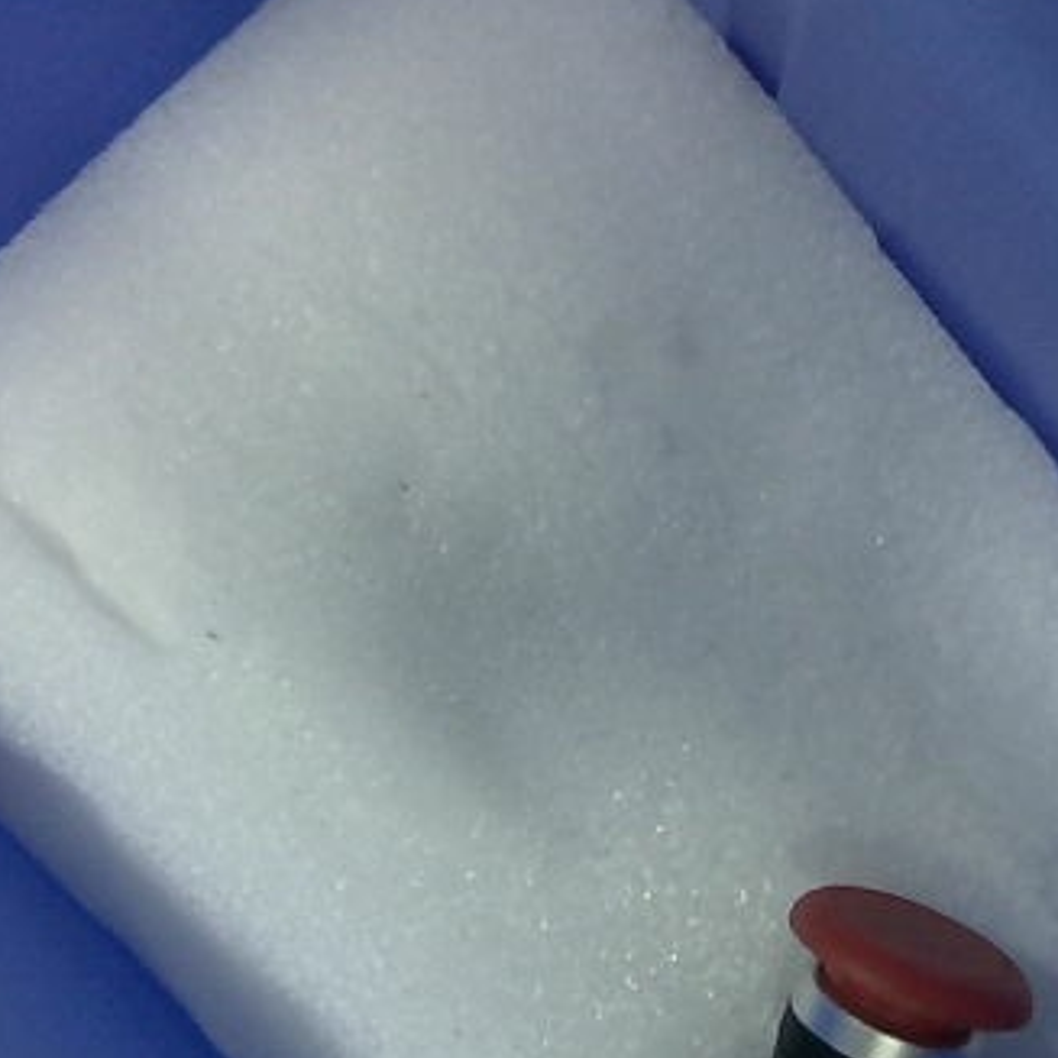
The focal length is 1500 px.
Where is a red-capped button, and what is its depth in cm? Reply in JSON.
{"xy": [904, 962], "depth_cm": 21.7}
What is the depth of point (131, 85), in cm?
23.2
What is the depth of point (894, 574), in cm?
24.0
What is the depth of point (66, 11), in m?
0.217
